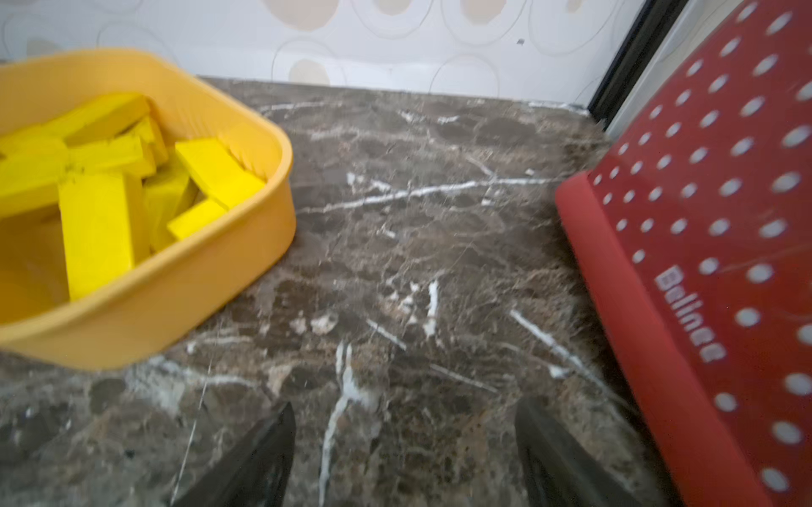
[request] Can you confirm the tub at pixel column 176, row 298 lies to the right of the end effector? Return a boolean.
[reply] false
[request] Give me the depth of the tub at pixel column 176, row 298.
[reply] approximately 138 millimeters
[request] Would the hand remain short of the red perforated toaster at pixel column 703, row 220 following a 160 millimeters forward move along its axis? Return a boolean.
[reply] false
[request] For alignment with the red perforated toaster at pixel column 703, row 220, would you move the gripper left or right?
[reply] right
